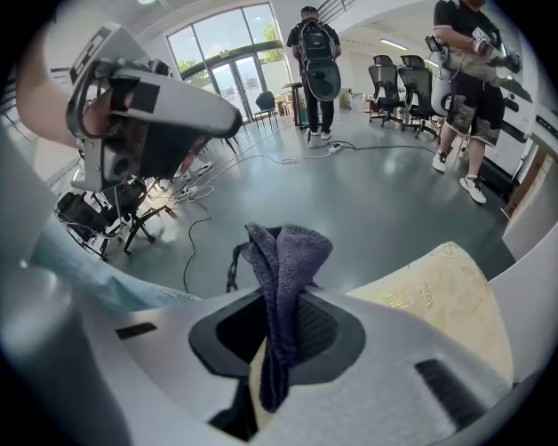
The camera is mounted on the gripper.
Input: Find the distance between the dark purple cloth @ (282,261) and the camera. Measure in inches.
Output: 3.7 inches.
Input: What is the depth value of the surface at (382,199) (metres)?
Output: 0.682 metres.
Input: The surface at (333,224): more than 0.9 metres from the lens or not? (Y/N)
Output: N.
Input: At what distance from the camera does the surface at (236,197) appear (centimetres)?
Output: 101.9 centimetres.
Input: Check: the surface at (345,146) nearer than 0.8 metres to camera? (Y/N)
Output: N.
